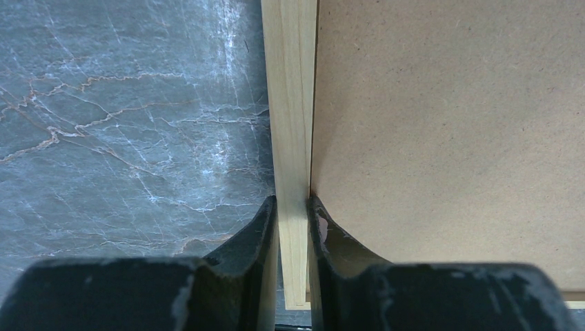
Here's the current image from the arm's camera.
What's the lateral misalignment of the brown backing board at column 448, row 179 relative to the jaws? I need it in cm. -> Roughly 7.6 centimetres right.
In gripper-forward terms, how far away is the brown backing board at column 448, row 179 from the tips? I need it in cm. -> Around 0.7 centimetres forward.
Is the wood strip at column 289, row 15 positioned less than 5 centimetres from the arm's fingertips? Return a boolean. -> False
